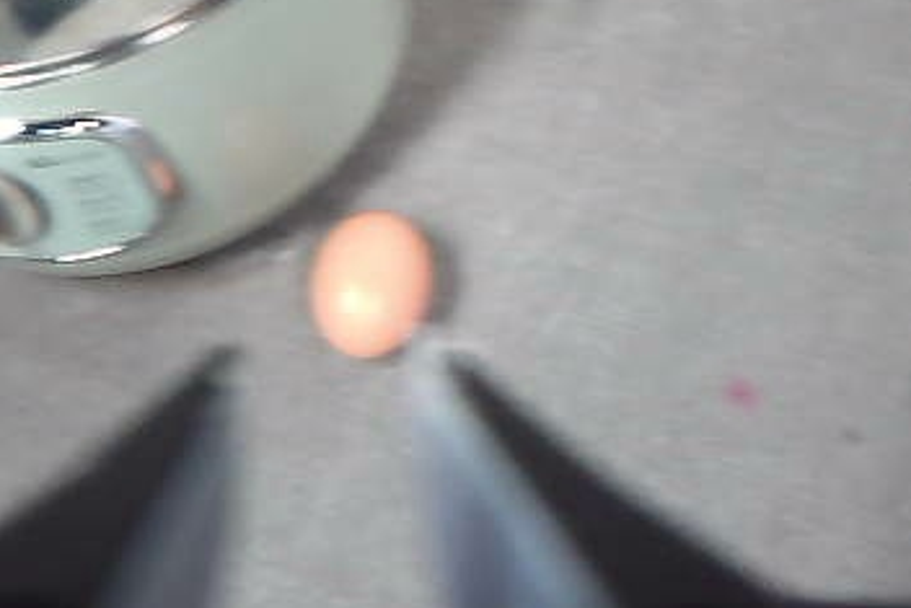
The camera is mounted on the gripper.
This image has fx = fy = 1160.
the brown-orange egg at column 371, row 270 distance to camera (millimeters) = 422
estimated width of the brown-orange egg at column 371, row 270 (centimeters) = 4.5
